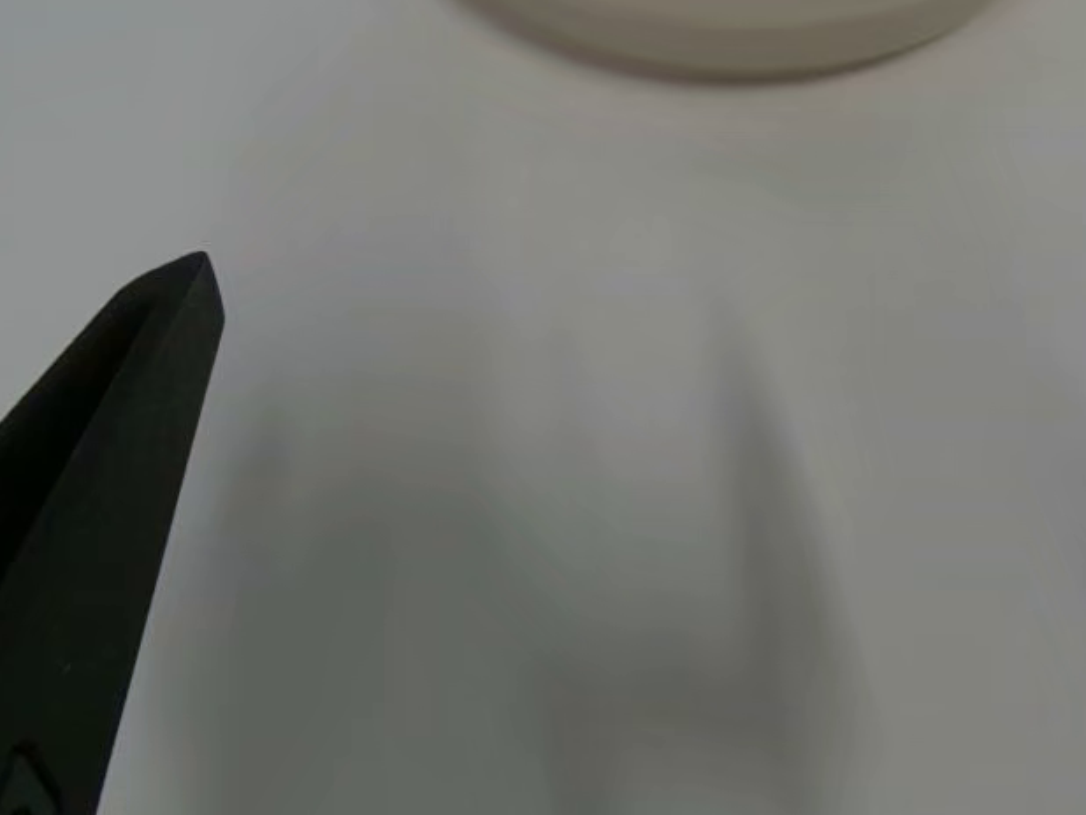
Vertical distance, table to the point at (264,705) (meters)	0.000
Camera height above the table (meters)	0.217
